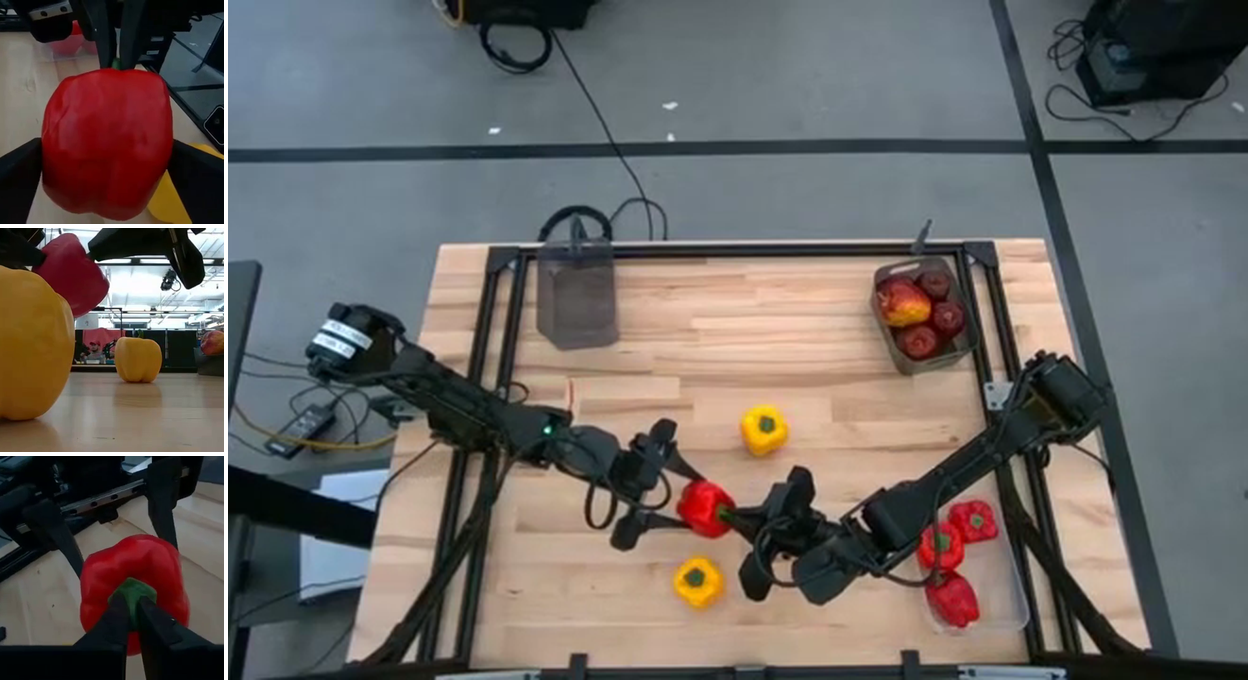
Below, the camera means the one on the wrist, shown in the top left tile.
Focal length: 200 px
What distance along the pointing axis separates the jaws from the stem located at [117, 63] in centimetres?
About 3.7 centimetres along the axis.
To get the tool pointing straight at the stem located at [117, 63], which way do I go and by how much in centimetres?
0.8 centimetres to the right and 4.1 centimetres up in the gripper frame.
